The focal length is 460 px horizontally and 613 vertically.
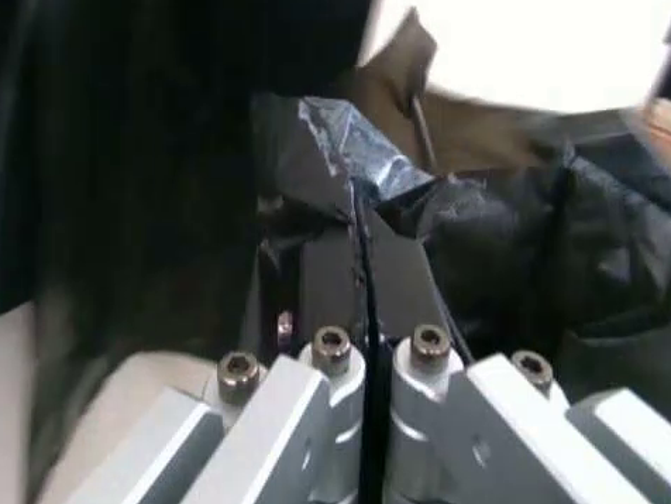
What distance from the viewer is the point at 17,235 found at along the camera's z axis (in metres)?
0.28

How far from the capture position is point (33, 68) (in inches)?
9.17

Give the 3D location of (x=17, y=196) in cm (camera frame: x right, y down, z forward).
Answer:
(-19.8, -2.6, 27.2)

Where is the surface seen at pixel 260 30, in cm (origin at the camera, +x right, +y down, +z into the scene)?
(-5.6, -12.4, 33.4)

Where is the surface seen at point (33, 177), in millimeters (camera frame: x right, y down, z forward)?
(-185, -34, 268)

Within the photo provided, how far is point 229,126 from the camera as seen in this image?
1.179 ft

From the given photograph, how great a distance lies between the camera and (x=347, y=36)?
37.9cm

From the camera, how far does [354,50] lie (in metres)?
0.39

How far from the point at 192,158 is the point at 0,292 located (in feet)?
0.49

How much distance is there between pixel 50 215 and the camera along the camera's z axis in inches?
11.16

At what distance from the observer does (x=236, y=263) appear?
425mm

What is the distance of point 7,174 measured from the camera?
0.26 meters

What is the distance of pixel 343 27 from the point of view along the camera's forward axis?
373 mm
